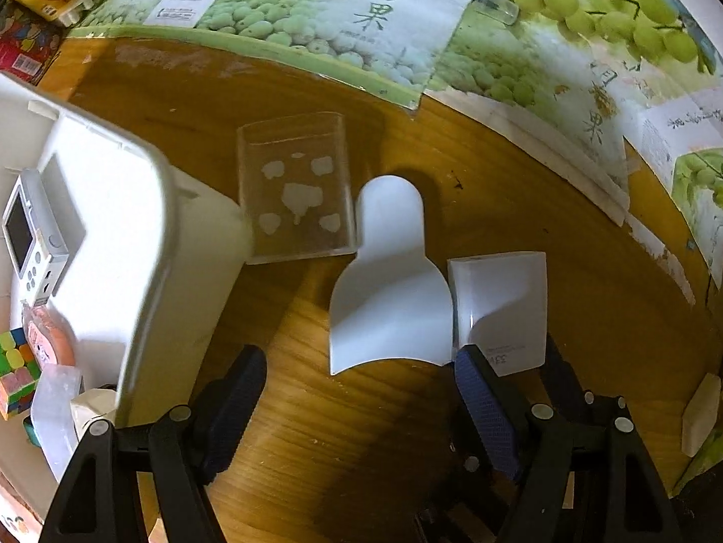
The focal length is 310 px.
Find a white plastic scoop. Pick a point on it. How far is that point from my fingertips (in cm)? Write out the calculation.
Where the fingertips would meet: at (357, 349), depth ≈ 13.1 cm
White plastic scoop: at (391, 298), depth ≈ 12.7 cm
Forward = object depth - fingertip depth = 12.7 - 13.1 = -0.4 cm
Right of the fingertips ≈ 1.4 cm
Down from the fingertips ≈ -2.2 cm
Straight-line distance = √(forward² + right² + down²) = √((-0.4)² + 1.4² + (-2.2)²) = 2.6 cm
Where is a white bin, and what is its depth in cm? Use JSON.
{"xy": [159, 248], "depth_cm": 5.8}
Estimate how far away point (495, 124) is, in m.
0.14
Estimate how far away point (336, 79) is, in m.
0.14
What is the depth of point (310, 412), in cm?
15.1
